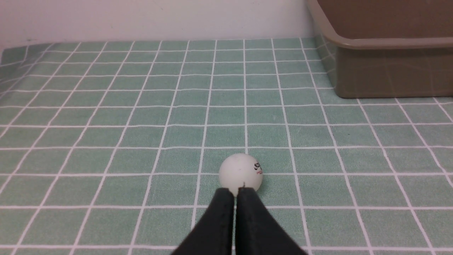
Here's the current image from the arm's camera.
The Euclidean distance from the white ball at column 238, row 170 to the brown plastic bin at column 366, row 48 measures 18.3cm.
